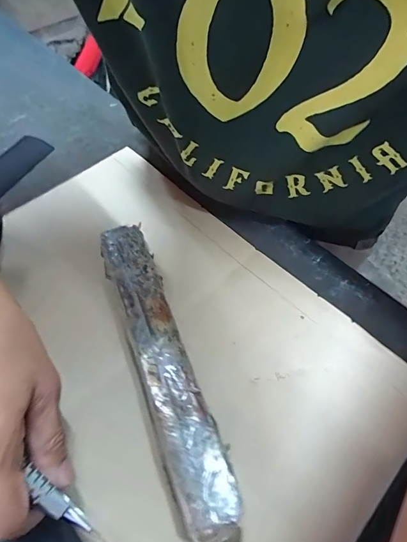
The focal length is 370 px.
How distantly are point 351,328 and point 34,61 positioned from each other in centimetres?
58.0

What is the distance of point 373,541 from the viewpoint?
0.822 feet

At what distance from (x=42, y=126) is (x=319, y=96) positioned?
37.0 centimetres

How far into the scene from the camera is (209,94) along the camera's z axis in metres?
0.27

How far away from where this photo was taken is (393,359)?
1.005 feet

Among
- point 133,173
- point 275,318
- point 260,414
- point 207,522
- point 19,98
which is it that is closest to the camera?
point 207,522

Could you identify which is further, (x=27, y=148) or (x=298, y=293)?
(x=27, y=148)

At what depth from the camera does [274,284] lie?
356 mm

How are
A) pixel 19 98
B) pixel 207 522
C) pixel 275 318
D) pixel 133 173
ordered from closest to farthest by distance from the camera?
pixel 207 522 → pixel 275 318 → pixel 133 173 → pixel 19 98

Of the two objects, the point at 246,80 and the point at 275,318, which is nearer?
the point at 246,80

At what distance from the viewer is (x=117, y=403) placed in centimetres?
33.4

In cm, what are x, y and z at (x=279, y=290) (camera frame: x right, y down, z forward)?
(7.4, 1.8, 35.2)

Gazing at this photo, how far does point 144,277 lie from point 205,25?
197 millimetres

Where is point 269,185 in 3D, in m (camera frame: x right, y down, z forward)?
(0.061, -0.078, 0.330)

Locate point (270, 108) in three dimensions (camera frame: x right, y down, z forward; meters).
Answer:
(0.051, -0.122, 0.271)

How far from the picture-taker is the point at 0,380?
0.692 feet

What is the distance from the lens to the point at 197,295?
356 millimetres

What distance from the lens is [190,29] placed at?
0.23 m

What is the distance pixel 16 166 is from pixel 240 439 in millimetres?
385

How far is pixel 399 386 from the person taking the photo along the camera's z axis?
29.8 centimetres

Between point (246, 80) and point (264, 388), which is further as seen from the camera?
point (264, 388)

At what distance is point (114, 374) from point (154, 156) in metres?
0.26

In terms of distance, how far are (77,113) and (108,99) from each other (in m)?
0.05
